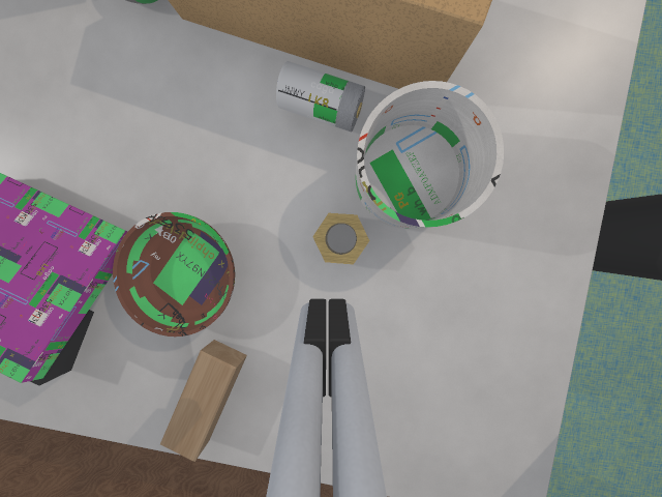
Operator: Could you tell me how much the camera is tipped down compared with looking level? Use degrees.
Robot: About 86 deg
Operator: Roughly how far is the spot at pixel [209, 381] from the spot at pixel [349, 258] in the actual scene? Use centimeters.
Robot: About 14.8 cm
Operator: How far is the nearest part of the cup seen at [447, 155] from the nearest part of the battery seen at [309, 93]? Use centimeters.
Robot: About 1.4 cm
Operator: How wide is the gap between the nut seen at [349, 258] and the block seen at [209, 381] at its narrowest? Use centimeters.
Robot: About 10.9 cm
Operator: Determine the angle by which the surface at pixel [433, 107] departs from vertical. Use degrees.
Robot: About 1 deg
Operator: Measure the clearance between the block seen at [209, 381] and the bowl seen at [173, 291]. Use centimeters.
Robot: About 1.4 cm
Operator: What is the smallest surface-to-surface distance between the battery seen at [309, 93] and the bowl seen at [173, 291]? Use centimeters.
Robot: About 10.7 cm
